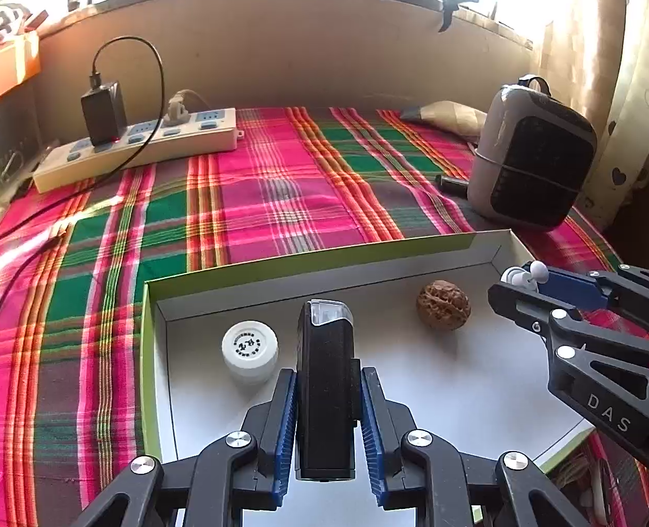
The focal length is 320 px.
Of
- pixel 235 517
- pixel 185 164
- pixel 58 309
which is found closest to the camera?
pixel 235 517

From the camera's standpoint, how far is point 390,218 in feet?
0.831

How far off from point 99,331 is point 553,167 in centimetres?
36.0

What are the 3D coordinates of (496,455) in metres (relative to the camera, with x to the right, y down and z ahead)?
(0.092, 0.098, 0.127)

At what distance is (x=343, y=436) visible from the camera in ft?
0.294

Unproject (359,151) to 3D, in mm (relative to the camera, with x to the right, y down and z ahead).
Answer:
(38, -125, 338)

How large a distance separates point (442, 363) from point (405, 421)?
0.299ft

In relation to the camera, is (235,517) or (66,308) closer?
(235,517)

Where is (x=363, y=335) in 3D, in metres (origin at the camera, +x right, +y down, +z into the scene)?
(0.022, 0.040, 0.172)

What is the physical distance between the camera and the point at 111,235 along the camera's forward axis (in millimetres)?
211

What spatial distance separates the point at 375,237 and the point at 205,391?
0.157 metres

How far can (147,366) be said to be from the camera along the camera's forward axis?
0.116m

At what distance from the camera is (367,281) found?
7.63 inches

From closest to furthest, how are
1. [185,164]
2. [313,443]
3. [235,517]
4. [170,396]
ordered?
[235,517] → [313,443] → [170,396] → [185,164]

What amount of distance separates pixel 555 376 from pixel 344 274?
12.4cm

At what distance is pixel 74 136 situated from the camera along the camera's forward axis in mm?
378

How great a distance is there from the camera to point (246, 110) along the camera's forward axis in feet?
1.301

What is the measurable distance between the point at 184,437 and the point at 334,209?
0.192 meters

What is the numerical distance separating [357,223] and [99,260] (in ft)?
0.650

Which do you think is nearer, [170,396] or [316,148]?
[170,396]

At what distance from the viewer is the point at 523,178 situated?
0.748ft

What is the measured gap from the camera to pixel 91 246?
20.2cm

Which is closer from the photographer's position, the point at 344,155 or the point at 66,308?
the point at 66,308
